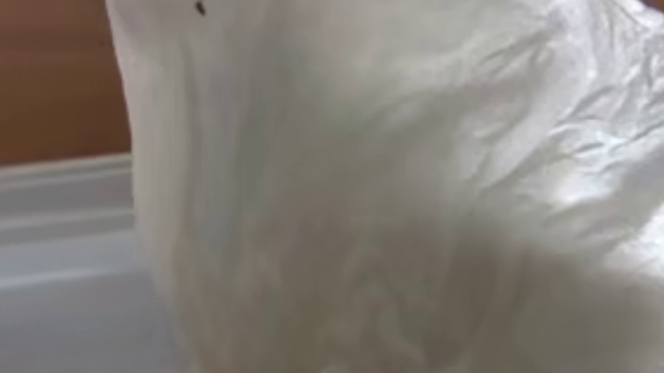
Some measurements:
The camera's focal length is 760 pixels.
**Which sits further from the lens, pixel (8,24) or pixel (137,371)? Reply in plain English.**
Of pixel (137,371) and pixel (8,24), the camera is farther from pixel (8,24).

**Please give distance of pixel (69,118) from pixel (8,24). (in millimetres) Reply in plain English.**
A straight line from pixel (69,118) to pixel (8,24) would be 54 mm long.

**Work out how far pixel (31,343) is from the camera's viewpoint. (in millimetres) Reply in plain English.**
Looking through the camera, pixel (31,343) is about 280 mm away.

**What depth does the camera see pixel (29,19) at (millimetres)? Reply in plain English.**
The camera depth at pixel (29,19) is 325 mm.

